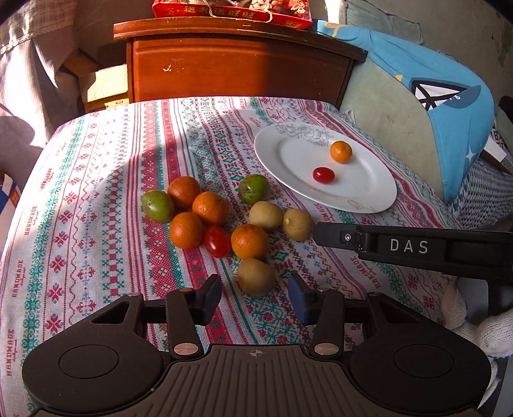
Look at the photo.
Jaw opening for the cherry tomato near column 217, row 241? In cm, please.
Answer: 2.0 centimetres
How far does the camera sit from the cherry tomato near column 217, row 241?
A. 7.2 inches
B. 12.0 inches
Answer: A
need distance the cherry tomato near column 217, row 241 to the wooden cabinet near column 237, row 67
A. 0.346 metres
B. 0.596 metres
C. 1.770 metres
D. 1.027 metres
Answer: A
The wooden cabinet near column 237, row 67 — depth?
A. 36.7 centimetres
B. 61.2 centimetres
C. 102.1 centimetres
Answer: A
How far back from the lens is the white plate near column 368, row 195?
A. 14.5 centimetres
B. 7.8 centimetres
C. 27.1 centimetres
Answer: C
